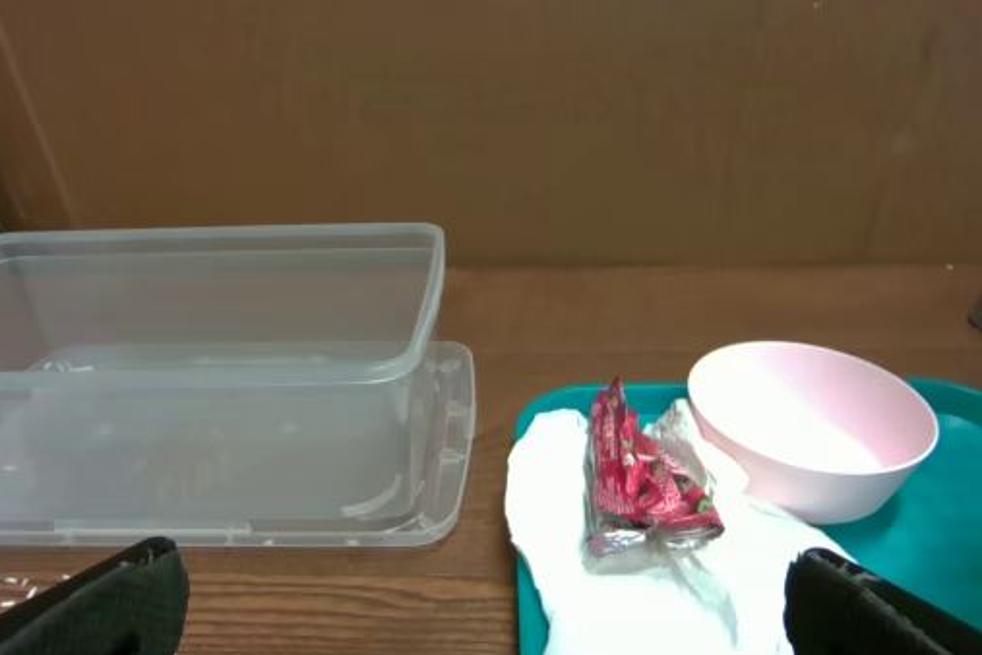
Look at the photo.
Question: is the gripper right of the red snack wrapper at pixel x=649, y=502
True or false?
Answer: false

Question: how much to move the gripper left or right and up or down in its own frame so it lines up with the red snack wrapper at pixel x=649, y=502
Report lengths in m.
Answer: right 0.077 m / down 0.126 m

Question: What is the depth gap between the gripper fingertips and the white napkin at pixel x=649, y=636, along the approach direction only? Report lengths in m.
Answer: 0.105 m

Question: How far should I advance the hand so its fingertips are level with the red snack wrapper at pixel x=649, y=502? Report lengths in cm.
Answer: 16.8 cm

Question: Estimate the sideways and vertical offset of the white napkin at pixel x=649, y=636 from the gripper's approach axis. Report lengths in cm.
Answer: right 6.5 cm / down 14.2 cm

